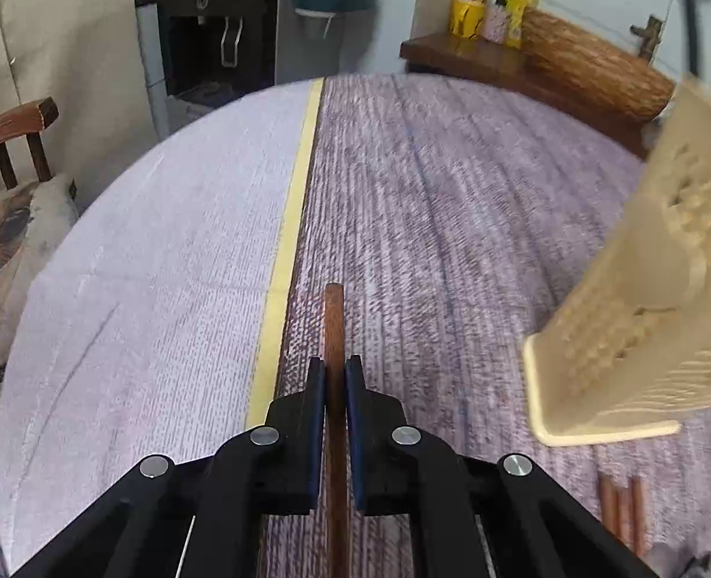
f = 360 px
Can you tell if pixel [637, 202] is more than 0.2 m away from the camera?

no

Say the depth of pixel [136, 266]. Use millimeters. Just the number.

179

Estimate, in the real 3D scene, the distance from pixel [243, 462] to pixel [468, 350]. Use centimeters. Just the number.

13.4

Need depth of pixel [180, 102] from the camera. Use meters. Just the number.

0.663

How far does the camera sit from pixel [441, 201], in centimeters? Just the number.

24.5

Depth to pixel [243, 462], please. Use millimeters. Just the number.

67

